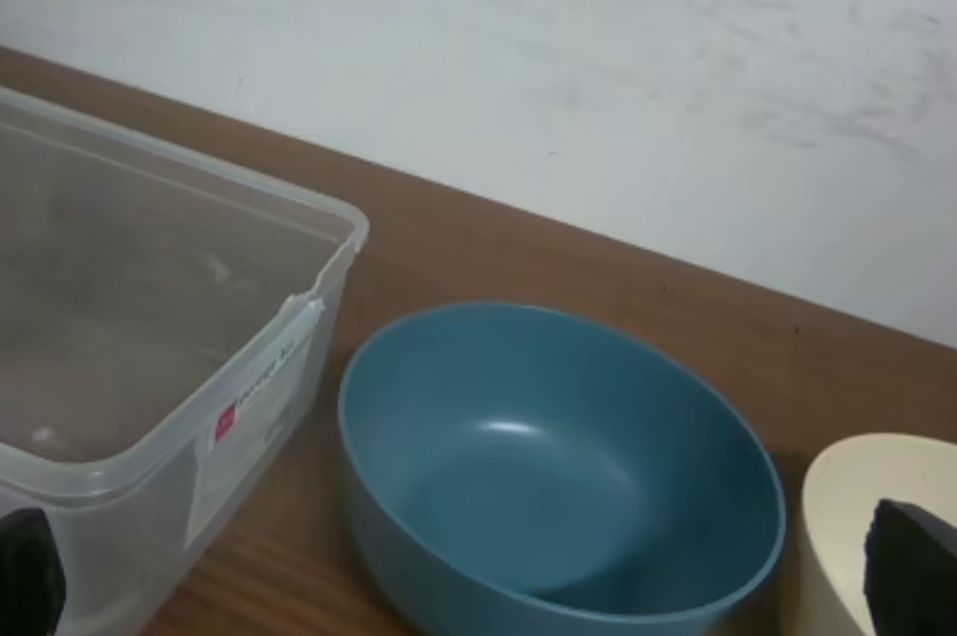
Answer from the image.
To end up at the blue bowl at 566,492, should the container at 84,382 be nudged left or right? right
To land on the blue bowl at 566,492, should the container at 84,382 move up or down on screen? down
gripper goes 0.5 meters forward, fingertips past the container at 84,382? yep
